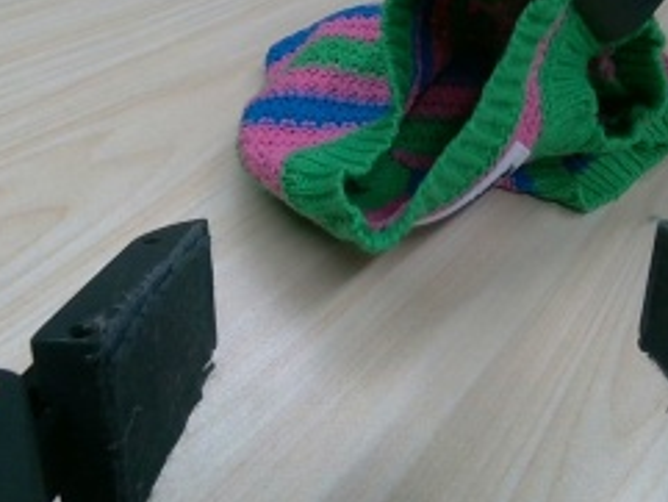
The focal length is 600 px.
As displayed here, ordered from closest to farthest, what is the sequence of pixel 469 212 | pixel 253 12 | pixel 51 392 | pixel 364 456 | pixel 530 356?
pixel 51 392, pixel 364 456, pixel 530 356, pixel 469 212, pixel 253 12

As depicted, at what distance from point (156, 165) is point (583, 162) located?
0.499 feet

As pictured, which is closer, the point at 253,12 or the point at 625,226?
the point at 625,226

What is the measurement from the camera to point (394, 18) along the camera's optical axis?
0.580 feet

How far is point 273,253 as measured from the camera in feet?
0.63

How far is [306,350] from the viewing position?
0.17 meters

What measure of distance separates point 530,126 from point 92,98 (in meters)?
0.16

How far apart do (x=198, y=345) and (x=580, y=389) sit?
12.2 centimetres

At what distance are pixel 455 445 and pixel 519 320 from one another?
0.153 feet

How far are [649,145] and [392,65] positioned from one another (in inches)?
4.47

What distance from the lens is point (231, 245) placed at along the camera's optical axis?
0.19 metres

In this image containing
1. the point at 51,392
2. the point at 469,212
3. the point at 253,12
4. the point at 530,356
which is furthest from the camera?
the point at 253,12

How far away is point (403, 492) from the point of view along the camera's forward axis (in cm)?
14.9

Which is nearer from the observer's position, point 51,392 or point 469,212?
point 51,392

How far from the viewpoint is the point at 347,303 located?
0.18m

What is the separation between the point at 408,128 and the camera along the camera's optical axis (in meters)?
0.21

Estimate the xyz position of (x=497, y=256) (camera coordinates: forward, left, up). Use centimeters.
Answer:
(19.8, -5.5, -0.2)

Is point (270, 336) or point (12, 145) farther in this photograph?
point (12, 145)

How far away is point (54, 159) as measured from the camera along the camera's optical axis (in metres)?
0.21

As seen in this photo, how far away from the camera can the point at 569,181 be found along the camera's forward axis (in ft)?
0.69

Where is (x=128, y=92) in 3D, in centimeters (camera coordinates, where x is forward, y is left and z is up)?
(23.4, 7.8, 6.1)

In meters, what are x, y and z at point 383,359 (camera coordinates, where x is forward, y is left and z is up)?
(0.171, -0.014, -0.030)

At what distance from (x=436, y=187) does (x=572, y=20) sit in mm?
59
